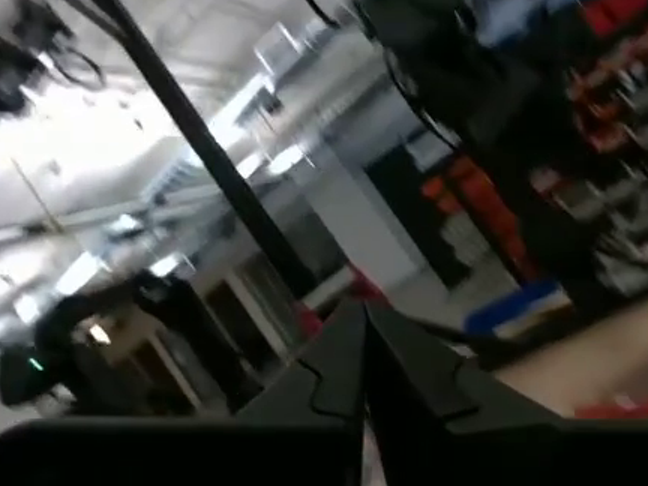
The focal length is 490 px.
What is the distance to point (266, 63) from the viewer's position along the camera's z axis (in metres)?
4.47

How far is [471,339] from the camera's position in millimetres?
753

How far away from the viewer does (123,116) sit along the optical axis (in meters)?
3.81

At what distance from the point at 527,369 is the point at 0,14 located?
309.3 centimetres

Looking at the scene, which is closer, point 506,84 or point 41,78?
point 506,84

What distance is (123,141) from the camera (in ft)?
13.39

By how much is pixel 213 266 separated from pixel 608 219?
13.854 feet

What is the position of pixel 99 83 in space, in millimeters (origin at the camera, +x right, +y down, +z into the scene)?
(-1565, -1114, 3340)

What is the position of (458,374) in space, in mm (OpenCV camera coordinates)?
(19, 19, 70)

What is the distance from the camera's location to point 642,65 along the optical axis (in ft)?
6.67

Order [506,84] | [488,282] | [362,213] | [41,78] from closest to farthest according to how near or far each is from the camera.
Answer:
[506,84] → [41,78] → [488,282] → [362,213]

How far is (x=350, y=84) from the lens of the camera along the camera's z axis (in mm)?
5331

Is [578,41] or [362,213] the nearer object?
[578,41]

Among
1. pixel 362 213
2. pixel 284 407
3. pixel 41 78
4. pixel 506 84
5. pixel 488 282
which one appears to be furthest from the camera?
pixel 362 213

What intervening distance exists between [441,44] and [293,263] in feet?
1.67

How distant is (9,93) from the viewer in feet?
9.52

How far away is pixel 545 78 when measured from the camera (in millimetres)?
391

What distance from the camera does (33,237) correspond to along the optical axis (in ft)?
13.71

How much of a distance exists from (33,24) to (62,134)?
3.137ft

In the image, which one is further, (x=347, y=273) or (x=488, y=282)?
(x=488, y=282)

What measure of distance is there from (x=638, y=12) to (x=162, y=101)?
2086mm

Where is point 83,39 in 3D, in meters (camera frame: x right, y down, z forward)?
(-1.516, -1.279, 3.005)

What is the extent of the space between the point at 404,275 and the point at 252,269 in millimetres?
1666
